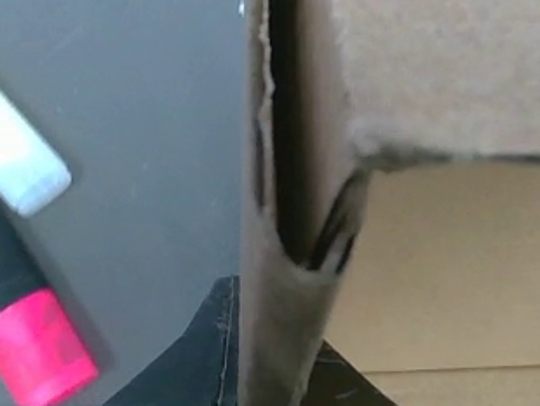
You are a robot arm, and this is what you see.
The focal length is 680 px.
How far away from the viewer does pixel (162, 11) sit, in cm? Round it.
~27 centimetres.
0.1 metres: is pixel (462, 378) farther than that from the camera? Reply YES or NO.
YES.
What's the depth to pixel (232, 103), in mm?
~260 millimetres.
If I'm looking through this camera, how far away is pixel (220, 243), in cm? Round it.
~24 centimetres.
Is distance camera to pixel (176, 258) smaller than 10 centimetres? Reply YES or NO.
NO.
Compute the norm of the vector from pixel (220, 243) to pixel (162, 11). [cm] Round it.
~10 centimetres.
